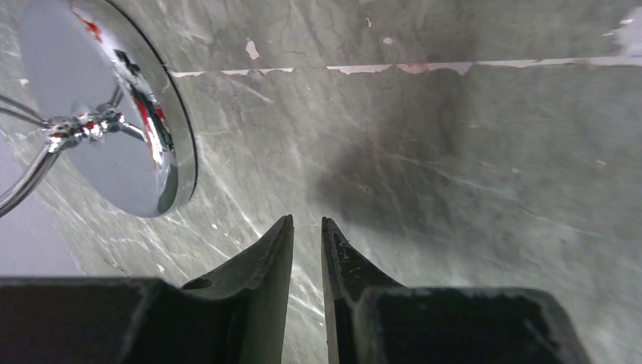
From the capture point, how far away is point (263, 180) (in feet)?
0.570

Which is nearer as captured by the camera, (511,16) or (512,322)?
(512,322)

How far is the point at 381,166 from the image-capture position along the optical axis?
0.428 ft

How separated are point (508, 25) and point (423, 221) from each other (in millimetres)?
73

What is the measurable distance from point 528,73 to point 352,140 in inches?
2.49

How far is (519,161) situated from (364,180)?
5.7cm

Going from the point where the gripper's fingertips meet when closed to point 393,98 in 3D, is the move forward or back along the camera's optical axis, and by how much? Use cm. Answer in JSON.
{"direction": "back", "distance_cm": 3.4}

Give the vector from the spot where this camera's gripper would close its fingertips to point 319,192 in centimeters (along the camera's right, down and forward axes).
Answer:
(0.6, -1.3, 0.6)

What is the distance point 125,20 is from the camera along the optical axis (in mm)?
171

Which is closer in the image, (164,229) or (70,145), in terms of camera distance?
(70,145)

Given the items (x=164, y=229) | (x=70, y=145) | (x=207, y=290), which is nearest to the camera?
(x=207, y=290)

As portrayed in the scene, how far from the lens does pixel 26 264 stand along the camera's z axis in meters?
0.452

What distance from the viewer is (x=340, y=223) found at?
15.8 centimetres

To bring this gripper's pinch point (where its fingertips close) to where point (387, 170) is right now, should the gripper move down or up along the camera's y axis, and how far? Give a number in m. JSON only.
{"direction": "up", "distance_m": 0.023}

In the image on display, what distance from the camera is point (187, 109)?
18.1 centimetres

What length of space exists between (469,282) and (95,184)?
261 mm

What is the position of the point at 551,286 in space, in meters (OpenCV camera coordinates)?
(0.083, 0.036, 0.116)

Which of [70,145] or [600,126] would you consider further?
[70,145]

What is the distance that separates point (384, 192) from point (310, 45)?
6.5 cm

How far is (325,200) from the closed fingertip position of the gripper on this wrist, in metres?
0.015

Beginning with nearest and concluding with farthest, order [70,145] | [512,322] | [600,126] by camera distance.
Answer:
1. [512,322]
2. [600,126]
3. [70,145]

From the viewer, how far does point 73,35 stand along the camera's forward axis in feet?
0.581

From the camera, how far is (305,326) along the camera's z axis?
0.220m

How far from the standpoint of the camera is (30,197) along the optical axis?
17.31 inches

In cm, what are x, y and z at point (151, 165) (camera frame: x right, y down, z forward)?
(-9.9, -1.1, 19.0)

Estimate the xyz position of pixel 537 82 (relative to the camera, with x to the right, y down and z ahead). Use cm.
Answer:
(6.1, -2.9, 9.1)

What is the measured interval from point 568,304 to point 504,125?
7.0cm
